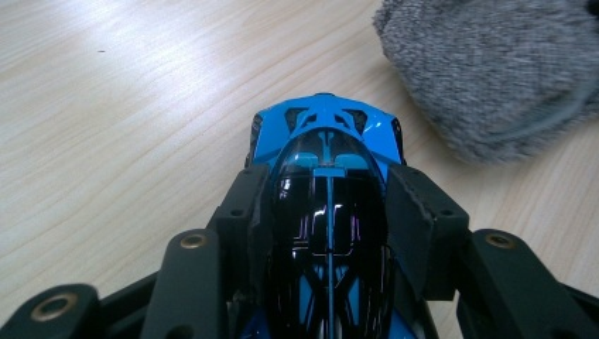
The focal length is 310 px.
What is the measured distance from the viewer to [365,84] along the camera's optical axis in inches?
7.33

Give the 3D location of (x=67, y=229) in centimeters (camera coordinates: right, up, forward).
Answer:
(-10.3, -2.6, 13.5)

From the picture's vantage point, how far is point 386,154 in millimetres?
113

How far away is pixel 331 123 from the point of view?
0.408 ft

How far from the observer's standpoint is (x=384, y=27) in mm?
158

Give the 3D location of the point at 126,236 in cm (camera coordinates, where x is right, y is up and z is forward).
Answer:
(-7.6, -2.9, 13.3)

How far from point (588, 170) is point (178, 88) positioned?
22.5cm

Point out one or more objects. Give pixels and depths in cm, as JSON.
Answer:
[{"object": "cloth", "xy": [496, 72], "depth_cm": 13.3}, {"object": "black glossy canopy", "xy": [328, 212], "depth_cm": 9.0}]

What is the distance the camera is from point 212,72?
0.192 m

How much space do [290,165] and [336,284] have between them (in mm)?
41

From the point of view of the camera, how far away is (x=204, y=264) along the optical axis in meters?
0.060

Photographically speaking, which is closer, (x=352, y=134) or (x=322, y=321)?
(x=322, y=321)

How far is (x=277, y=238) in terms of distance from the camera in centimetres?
9.0

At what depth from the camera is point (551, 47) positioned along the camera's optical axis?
0.424ft

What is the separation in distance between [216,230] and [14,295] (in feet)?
0.363

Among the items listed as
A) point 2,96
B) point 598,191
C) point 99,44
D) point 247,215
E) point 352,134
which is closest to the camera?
point 247,215

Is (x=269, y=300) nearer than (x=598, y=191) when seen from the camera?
Yes
